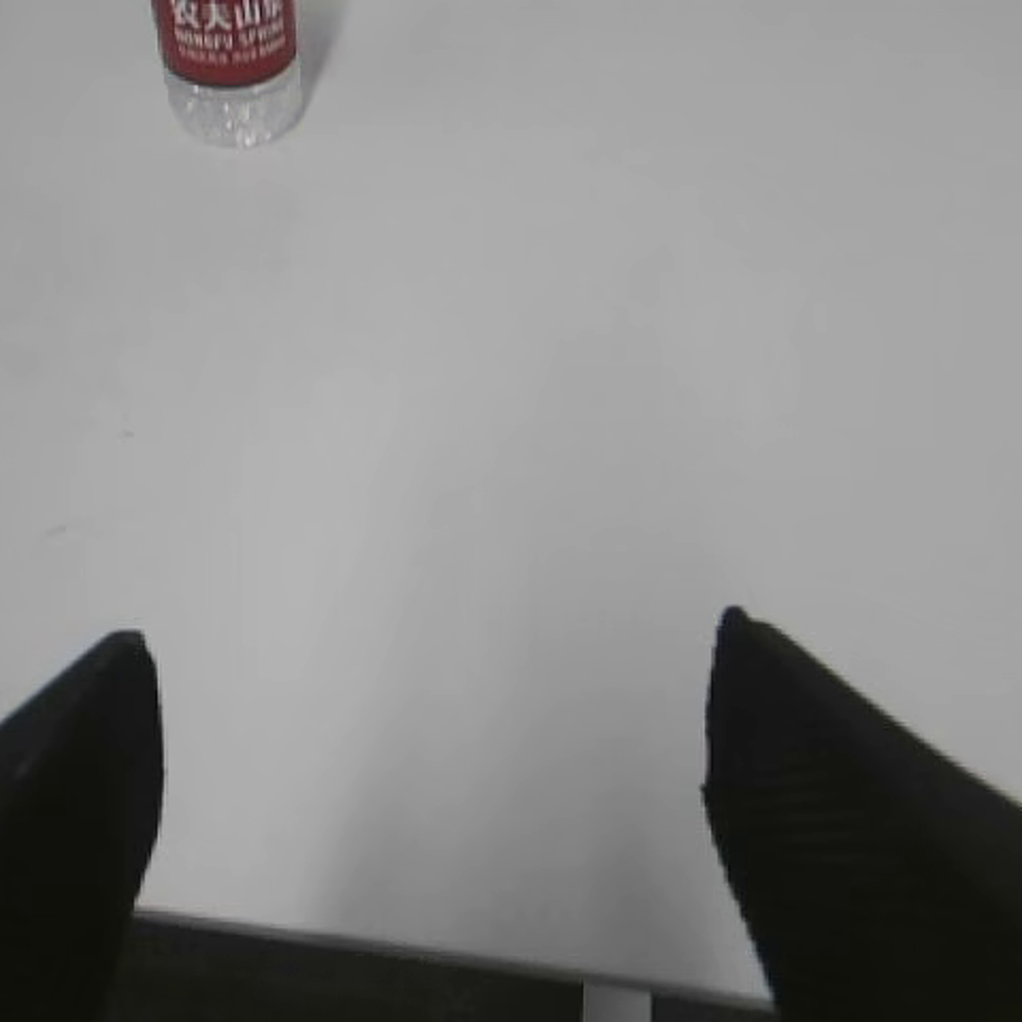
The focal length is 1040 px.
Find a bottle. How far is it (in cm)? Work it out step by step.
Location: (231, 52)
Opposite edges: (166, 77), (298, 65)
Span in pixels = √((298 - 166)² + (77 - 65)²) = 133 px
Real span ≈ 6.0 cm
Depth = focal length · real span / span in pixels = 1040 · 6.0 / 133 = 46.9 cm
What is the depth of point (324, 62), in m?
0.556
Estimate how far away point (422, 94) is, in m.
0.545
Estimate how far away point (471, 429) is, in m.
0.421
